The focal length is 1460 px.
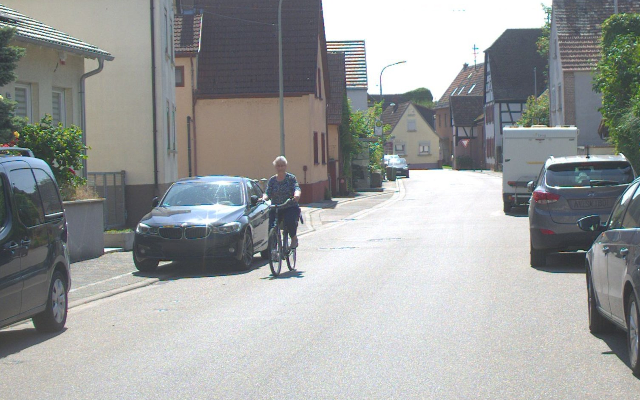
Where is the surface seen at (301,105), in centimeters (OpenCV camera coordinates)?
(-76, -377, 5862)

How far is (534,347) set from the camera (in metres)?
12.2

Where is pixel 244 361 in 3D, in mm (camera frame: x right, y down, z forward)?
(-593, 1274, 11546)

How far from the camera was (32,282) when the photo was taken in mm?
13260

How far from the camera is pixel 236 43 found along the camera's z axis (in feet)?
197

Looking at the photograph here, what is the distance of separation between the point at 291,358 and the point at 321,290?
23.5 feet

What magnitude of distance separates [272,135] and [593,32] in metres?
23.6

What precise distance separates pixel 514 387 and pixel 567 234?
36.3 feet

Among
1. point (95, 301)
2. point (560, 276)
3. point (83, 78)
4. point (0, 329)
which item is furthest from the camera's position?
point (83, 78)

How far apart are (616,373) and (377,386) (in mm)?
1849

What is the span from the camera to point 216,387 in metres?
10.3

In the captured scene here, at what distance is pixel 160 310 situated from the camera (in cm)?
1684

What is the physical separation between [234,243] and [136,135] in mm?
17084

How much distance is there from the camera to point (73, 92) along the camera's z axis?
108 feet

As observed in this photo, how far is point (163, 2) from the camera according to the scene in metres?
39.2

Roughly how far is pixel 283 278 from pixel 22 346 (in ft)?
26.1

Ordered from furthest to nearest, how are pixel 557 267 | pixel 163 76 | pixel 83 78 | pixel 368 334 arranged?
pixel 163 76
pixel 83 78
pixel 557 267
pixel 368 334

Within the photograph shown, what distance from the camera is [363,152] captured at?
7680 centimetres

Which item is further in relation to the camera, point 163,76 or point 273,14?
point 273,14

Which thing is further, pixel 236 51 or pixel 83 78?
pixel 236 51

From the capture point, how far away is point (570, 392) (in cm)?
981

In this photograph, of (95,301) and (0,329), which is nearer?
(0,329)

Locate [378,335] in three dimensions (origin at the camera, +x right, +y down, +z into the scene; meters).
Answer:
(0.55, 1.25, 13.55)
